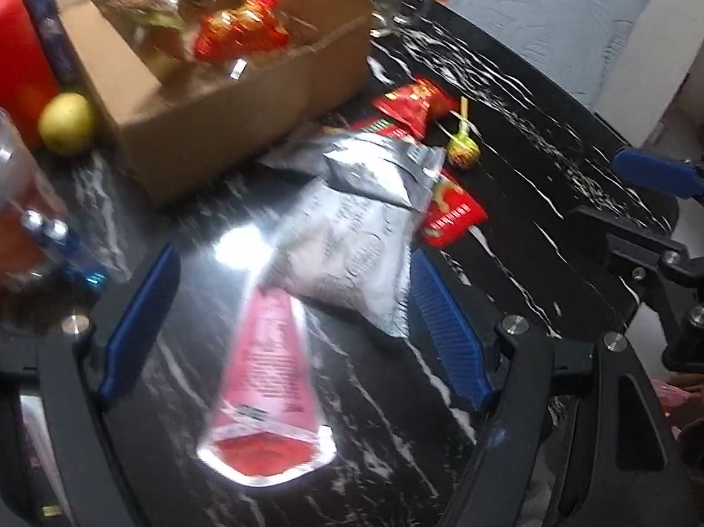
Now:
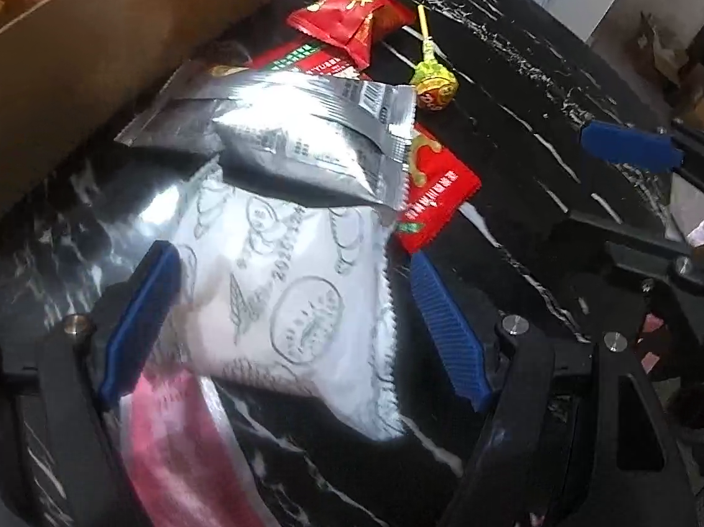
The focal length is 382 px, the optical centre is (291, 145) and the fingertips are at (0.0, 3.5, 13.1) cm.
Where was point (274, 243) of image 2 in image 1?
[353, 214]
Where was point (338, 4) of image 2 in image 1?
[407, 95]
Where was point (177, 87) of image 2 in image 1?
[300, 136]
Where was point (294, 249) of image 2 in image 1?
[363, 218]
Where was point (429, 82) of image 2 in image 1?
[459, 149]
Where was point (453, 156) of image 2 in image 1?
[469, 196]
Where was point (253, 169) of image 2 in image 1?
[344, 184]
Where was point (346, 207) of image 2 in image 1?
[393, 205]
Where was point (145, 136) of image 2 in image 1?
[281, 162]
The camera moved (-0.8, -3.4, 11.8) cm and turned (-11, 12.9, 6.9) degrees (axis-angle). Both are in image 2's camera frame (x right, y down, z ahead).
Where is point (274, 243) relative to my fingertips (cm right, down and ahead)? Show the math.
In image 1: (353, 214)
Lens distortion: small
Corrected for the turn = (353, 214) rotated by (11, -12.9, -6.9) degrees = (269, 137)
Disparity in y = 137 - 243 = -106 px
Pixels from centre = 137 - 145 = -8 px
Depth = (focal length × move down - pixels from centre × move ahead) / disparity = (382 × (-3.4) - (-8) × 11.8) / (-106) = (-1298.8 - (-94.4)) / (-106) = -1204.4 / (-106) = 11.4 cm
Right of the camera = (x - centre x) × depth / focal length = (274 - 291) × 11.4 / 382 = -0.5 cm
Down from the camera = (y - centre y) × depth / focal length = (243 - 145) × 11.4 / 382 = 2.9 cm
From the fingertips = (right, down, depth) - fingertips = (-0.5, 2.9, 11.4) - (0.0, 3.5, 13.1) = (-0.5, -0.6, -1.7) cm
Is that point where the fingertips would close? yes
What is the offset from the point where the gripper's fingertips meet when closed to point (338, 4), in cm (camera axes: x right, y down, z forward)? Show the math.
In image 1: (407, 95)
Lens distortion: too large to triangulate
Depth ≈ 21.0 cm
Right of the camera ≈ 2.8 cm
Down from the camera ≈ -8.2 cm
From the fingertips = (right, down, depth) - fingertips = (2.8, -8.2, 21.0) - (0.0, 3.5, 13.1) = (2.8, -11.7, 7.9) cm
Is that point where the fingertips would close? no
